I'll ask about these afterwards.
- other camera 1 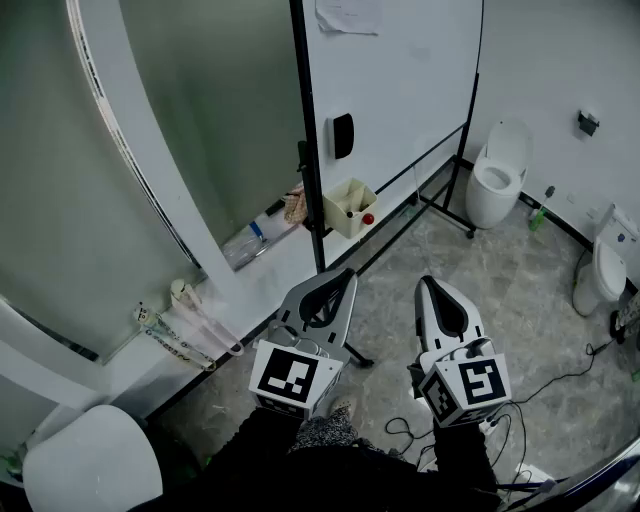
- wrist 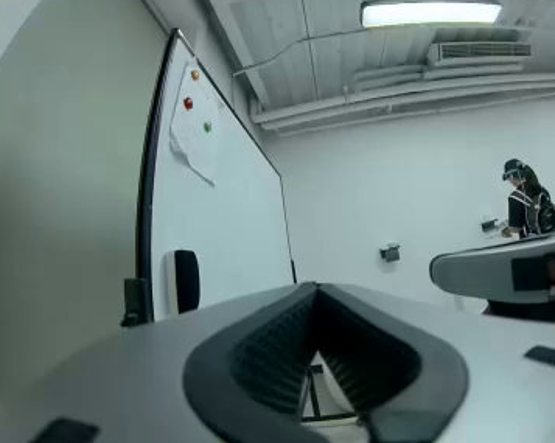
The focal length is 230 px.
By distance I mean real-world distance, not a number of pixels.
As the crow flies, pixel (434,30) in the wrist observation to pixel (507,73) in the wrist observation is 1.2 meters.
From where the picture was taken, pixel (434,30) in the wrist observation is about 1.4 meters away.
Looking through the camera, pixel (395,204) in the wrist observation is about 2.3 meters away.
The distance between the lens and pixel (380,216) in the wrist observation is 2.3 meters.
